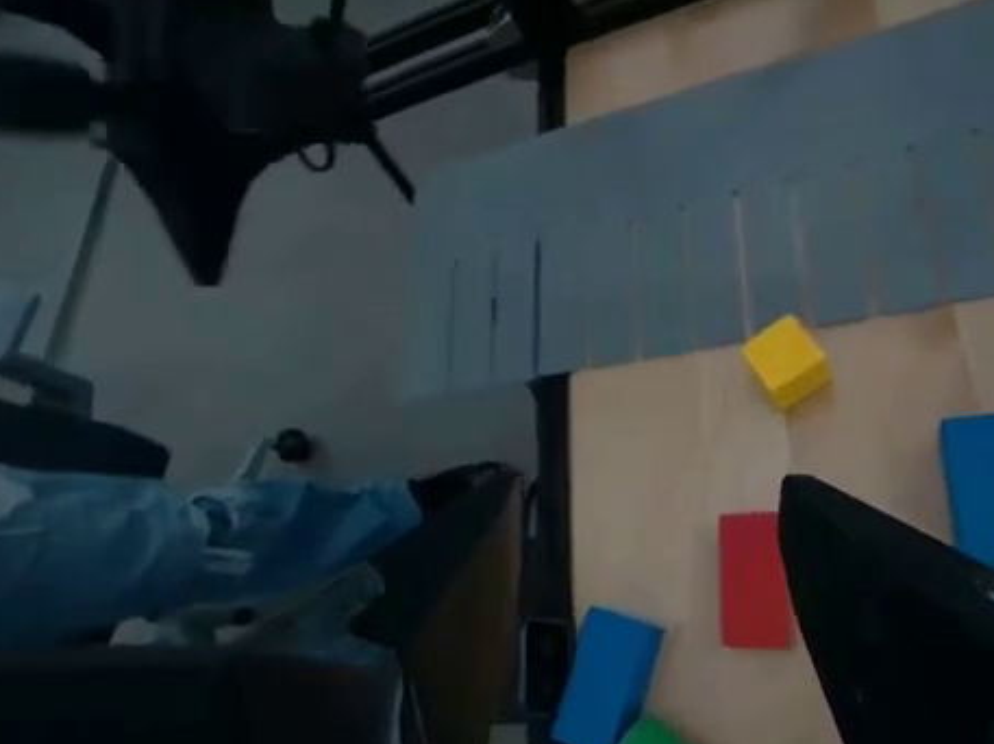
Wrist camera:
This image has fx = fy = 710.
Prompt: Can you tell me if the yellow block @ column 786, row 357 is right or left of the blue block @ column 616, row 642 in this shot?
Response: Right.

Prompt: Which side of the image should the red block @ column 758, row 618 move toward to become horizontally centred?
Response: Left.

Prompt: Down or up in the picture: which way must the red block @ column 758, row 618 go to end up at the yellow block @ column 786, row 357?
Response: Up.

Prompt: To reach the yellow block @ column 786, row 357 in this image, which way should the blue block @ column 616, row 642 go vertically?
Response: Up.

